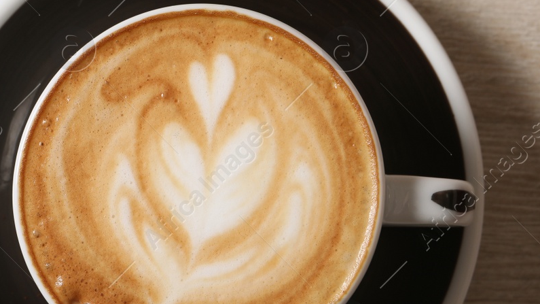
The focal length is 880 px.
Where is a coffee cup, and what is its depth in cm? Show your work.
Position in the image: (179, 163)
Edge pixels: (16, 192), (473, 189)
Span in pixels = sqrt((473 - 16)^2 + (192 - 189)^2) = 457 px
Physical span ≈ 11.3 cm
Distance from the camera = focal length * physical span / span in pixels = 880 * 11.3 / 457 = 21.8 cm
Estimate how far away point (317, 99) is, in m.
0.217
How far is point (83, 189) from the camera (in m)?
0.218
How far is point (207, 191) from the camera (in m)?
0.217
